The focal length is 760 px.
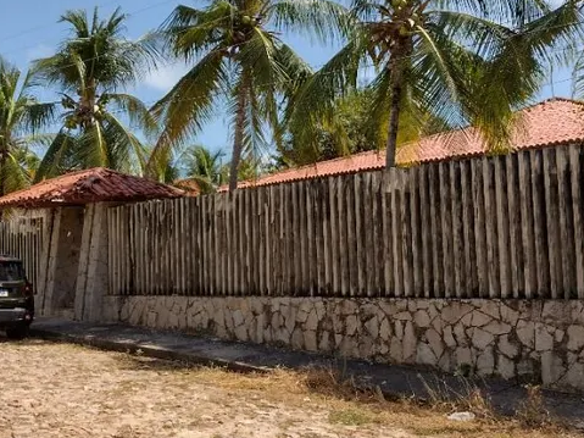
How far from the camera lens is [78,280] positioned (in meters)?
16.2

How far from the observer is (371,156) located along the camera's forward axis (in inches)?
882

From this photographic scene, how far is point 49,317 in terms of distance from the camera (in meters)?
16.9

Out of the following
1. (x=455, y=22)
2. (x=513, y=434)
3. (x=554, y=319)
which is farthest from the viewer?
(x=455, y=22)

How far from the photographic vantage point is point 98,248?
15.7 meters

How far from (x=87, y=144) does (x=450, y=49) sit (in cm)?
1199

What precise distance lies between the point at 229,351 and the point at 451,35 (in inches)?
248

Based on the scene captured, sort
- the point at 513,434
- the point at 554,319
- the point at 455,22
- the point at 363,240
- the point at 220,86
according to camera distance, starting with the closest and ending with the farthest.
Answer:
the point at 513,434
the point at 554,319
the point at 363,240
the point at 455,22
the point at 220,86

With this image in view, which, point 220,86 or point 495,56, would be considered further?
point 220,86

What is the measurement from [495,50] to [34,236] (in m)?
11.4

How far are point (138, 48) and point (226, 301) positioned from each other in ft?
26.3

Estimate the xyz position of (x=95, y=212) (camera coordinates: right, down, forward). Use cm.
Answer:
(-410, -13, 1584)

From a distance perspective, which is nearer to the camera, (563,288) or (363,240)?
(563,288)

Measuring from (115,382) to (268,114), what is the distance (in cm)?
764

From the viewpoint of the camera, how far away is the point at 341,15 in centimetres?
1467

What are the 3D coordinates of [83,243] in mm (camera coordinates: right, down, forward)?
(-4443, 519, 16152)

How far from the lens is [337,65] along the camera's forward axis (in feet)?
43.4

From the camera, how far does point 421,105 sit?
43.5 ft

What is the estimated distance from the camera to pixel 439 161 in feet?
32.4

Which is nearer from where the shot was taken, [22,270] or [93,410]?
[93,410]

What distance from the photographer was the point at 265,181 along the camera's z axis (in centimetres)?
2426

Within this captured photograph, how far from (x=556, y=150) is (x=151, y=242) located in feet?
27.5

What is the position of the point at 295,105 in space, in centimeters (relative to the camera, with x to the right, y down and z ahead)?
(6, -199, 1342)
